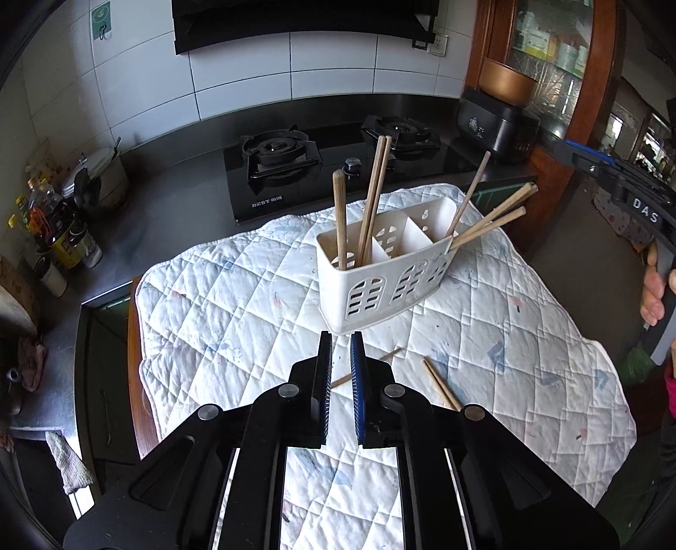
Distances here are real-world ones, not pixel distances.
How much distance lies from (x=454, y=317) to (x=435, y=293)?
51 mm

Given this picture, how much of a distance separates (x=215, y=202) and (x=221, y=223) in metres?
0.091

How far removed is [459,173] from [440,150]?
5.89 inches

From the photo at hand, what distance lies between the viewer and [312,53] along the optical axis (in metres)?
0.662

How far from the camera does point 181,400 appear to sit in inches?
11.17

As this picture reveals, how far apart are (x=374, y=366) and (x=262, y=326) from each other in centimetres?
29.9

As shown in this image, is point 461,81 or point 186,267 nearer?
point 186,267

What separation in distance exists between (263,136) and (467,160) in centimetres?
68.7

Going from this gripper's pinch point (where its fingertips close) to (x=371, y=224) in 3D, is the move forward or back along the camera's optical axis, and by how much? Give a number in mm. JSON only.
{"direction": "forward", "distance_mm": 160}

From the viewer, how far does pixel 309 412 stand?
0.245 feet

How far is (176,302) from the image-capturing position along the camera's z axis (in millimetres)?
377

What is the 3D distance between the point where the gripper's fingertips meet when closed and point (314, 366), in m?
0.036

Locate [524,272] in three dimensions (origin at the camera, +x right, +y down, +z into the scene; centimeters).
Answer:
(37.5, -0.3, 43.7)

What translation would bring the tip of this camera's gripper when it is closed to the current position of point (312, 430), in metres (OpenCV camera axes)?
(-0.008, 0.012, -0.063)

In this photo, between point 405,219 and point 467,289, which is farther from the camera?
point 467,289

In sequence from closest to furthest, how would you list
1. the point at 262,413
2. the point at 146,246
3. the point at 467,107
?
the point at 262,413 → the point at 146,246 → the point at 467,107

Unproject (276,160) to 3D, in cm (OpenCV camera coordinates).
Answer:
(-17.2, -30.2, 63.9)

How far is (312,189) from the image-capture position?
1.992 feet

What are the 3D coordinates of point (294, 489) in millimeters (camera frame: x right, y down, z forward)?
(-55, 256, 228)

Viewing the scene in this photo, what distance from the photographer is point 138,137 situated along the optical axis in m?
0.600

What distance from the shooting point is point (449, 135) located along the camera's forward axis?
90.3 centimetres

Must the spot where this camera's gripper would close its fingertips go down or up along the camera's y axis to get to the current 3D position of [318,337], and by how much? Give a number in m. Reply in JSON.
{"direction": "down", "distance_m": 0.054}

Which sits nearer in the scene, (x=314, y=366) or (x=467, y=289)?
(x=314, y=366)

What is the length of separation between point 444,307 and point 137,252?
65.6cm

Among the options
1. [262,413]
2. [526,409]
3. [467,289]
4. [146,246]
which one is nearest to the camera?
[262,413]

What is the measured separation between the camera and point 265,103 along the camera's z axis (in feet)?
2.463

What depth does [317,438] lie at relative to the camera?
0.217 feet
